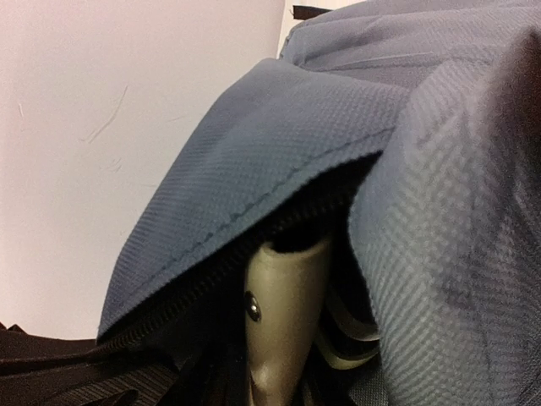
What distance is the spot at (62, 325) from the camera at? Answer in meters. Roughly 0.452 meters
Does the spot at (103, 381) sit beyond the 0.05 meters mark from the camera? Yes
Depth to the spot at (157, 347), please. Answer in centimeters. Roughly 7.9 centimeters
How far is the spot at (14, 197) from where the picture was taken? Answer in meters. Roughly 0.389 meters
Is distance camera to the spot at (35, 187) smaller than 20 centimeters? No
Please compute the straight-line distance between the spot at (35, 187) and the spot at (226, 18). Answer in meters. Roughly 0.465 meters
